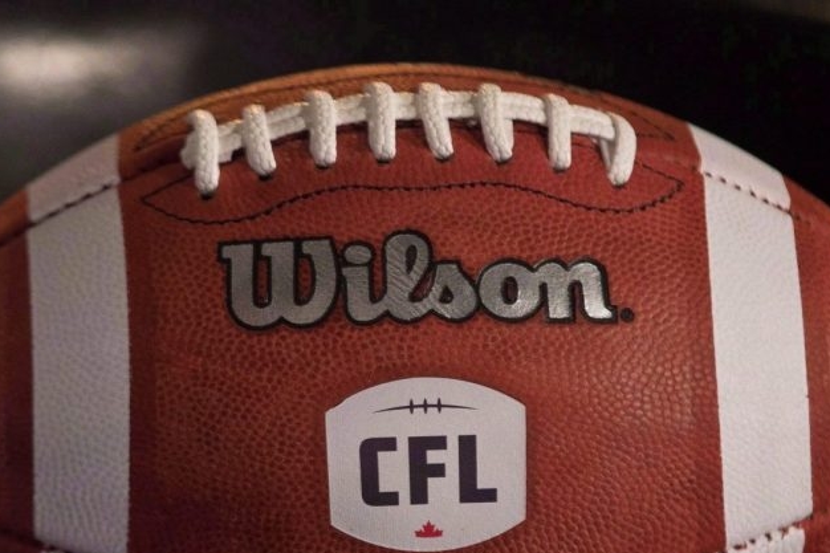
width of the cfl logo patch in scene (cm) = 4.6
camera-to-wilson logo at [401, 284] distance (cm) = 52.6
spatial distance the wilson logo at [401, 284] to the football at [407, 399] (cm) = 2.8
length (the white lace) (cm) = 10.9
